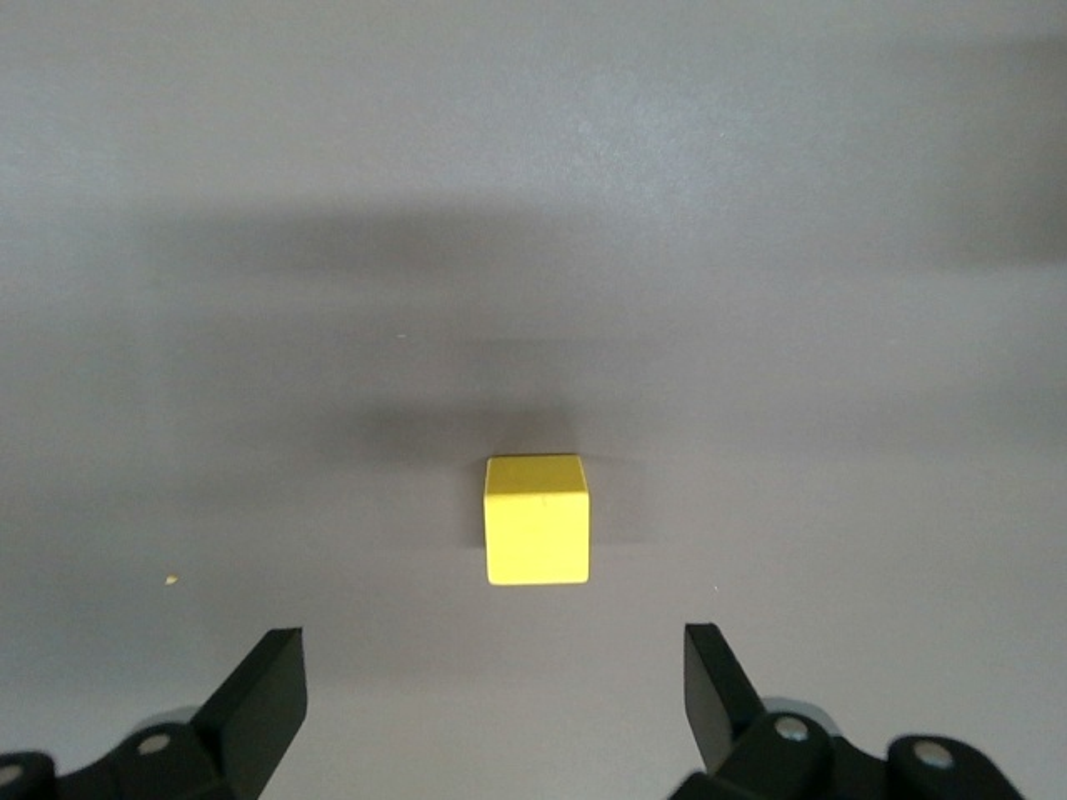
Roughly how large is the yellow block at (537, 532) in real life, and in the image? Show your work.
True span ≈ 6.6 cm
Edge pixels: (537, 455), (537, 584)
Apparent span = 584 - 455 = 129 px
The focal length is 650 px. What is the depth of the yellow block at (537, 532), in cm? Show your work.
Distance from the camera = focal length * true span / apparent span = 650 * 6.6 / 129 = 33.3 cm
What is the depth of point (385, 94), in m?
0.293
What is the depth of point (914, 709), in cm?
40.7
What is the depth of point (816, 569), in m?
0.373
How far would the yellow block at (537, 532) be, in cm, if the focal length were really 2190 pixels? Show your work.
Distance from the camera = focal length * true span / apparent span = 2190 * 6.6 / 129 = 112.0 cm
